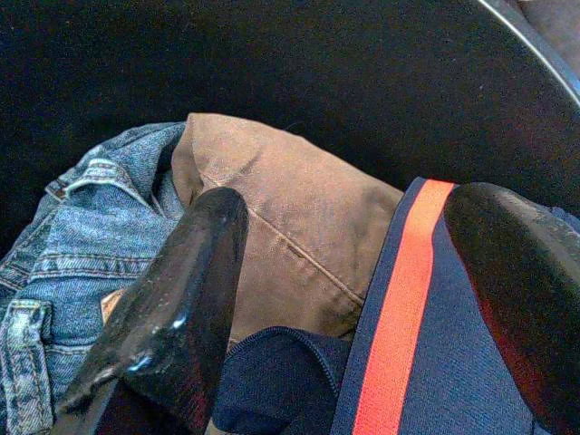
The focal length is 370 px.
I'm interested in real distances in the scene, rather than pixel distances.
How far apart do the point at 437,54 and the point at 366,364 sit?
0.15 metres

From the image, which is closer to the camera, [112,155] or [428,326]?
[428,326]

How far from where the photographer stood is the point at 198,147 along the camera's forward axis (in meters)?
0.20

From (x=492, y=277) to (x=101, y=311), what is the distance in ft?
0.50

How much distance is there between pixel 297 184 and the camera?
0.624ft

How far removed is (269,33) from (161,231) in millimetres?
114

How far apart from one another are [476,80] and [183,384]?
19.3 cm

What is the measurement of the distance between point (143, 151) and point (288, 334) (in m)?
0.13

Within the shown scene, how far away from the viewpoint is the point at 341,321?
0.575ft

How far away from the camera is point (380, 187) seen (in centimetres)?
20.9

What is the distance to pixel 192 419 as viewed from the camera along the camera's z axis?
6.2 cm

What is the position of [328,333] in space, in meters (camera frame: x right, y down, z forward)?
(0.018, 0.060, 0.175)

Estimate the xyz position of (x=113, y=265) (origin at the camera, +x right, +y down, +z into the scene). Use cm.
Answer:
(-8.1, 2.5, 16.5)

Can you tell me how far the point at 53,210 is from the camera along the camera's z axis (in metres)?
0.20

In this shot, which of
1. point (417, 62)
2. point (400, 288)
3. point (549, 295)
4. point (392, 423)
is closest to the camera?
point (549, 295)

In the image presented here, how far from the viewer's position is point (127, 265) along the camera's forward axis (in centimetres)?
16.7

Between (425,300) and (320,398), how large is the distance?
5.6 cm

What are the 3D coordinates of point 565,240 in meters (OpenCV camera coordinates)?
(0.050, 0.006, 0.067)

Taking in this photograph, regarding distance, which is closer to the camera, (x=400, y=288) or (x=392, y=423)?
(x=392, y=423)

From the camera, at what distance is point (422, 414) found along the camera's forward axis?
0.396 feet

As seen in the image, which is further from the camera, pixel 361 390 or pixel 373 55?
pixel 373 55

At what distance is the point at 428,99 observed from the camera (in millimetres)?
199

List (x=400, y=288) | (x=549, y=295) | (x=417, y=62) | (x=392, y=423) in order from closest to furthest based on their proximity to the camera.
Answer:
(x=549, y=295), (x=392, y=423), (x=400, y=288), (x=417, y=62)
